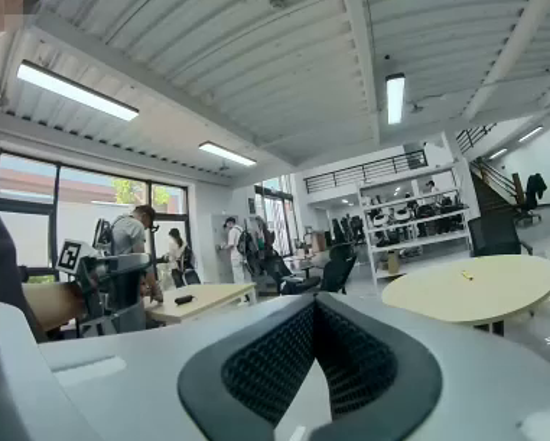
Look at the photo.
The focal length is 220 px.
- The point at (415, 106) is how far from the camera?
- 223.4 cm
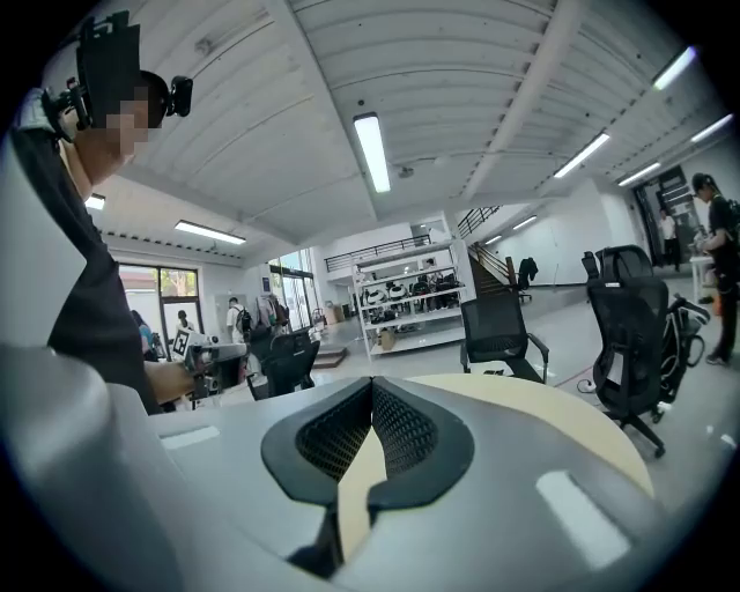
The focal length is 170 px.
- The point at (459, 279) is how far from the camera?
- 315.4 cm
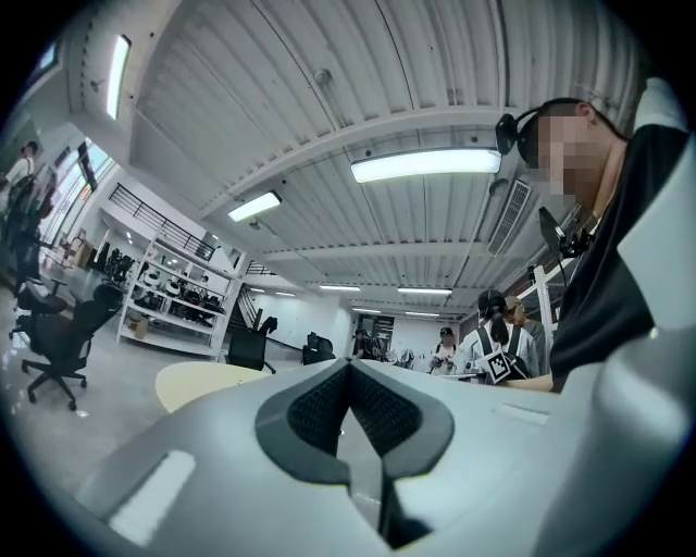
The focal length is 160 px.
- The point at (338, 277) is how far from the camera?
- 494.6 cm
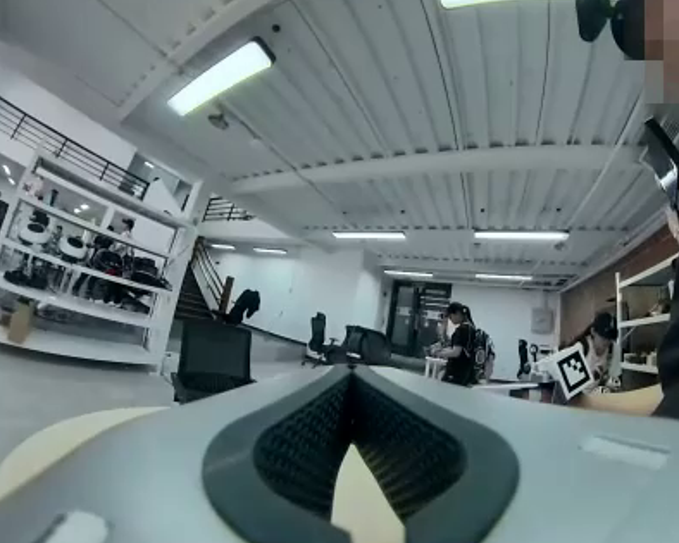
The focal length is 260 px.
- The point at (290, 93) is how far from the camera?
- 191.0 cm
